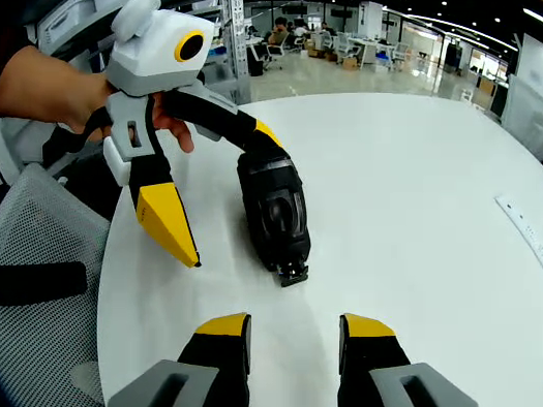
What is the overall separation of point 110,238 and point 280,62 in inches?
192.97

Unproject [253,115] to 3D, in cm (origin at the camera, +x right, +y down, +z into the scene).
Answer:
(-4.0, -18.4, 43.1)

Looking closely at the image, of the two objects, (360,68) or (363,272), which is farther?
(360,68)

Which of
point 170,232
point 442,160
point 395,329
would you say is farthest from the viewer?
point 442,160

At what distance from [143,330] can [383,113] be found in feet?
1.776

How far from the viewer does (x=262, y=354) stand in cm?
14.1

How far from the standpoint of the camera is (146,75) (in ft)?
0.365

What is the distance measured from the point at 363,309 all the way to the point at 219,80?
114.2 cm

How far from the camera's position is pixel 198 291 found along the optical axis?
18.2 cm

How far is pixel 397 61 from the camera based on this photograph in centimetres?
351.5

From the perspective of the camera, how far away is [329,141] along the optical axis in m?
0.326

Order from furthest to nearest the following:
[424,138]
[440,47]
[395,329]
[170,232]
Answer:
[440,47]
[424,138]
[395,329]
[170,232]

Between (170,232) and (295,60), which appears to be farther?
(295,60)

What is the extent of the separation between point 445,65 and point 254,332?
6.857 meters

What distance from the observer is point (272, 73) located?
3576 mm

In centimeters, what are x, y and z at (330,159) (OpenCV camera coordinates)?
(8.1, -6.1, 29.1)

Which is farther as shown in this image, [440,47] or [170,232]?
[440,47]

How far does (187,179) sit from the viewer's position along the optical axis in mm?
296

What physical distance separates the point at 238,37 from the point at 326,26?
5.464 metres

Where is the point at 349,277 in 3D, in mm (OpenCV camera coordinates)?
(67, 66, 177)

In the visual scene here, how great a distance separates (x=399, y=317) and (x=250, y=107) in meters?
0.478

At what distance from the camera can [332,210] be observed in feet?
0.758

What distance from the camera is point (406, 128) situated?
0.353m
